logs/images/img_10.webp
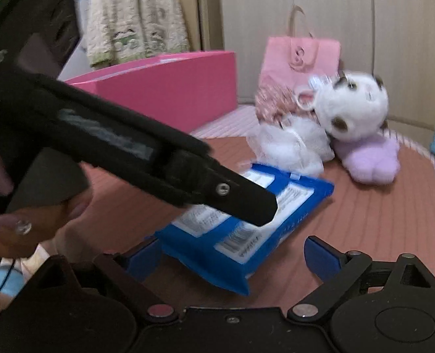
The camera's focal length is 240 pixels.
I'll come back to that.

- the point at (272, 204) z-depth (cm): 11.4
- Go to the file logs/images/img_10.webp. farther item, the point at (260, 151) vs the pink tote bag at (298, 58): pink tote bag at (298, 58)
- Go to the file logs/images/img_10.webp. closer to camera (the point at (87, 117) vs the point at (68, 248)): point at (87, 117)
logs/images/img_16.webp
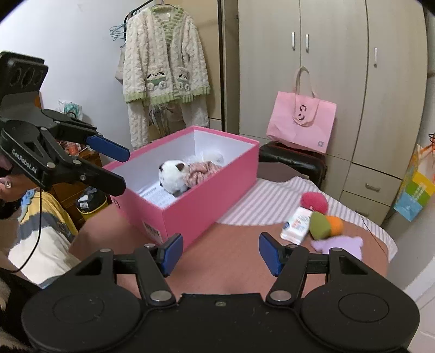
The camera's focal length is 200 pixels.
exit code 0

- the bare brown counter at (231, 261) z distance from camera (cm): 31.6
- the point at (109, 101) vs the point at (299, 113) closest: point at (299, 113)
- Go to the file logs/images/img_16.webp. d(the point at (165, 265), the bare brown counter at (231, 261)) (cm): 23.8
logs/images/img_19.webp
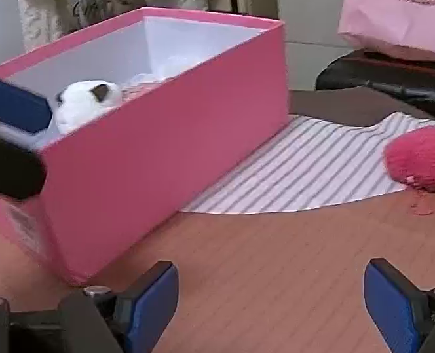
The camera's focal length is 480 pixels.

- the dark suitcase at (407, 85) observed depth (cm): 88.3
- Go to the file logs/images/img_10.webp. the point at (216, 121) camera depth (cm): 39.9
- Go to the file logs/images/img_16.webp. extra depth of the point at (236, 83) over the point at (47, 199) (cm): 40.2
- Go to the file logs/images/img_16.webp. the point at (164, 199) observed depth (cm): 44.4
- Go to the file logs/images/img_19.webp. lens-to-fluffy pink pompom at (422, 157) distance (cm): 36.7
